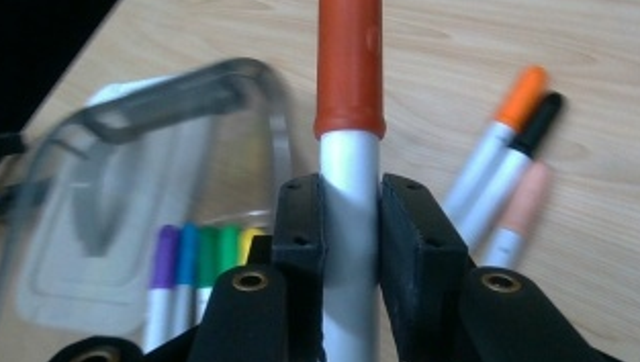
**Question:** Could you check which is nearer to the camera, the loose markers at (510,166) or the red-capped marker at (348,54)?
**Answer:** the red-capped marker

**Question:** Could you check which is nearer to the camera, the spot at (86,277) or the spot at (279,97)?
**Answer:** the spot at (279,97)

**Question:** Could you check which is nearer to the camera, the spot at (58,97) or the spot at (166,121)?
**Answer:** the spot at (166,121)

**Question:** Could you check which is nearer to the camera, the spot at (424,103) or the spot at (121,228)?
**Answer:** the spot at (424,103)

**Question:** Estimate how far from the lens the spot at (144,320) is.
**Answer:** 323 mm

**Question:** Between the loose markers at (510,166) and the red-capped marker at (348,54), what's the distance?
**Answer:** 190 mm

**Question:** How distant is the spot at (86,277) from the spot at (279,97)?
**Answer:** 270 mm

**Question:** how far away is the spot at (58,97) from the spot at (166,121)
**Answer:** 341 mm

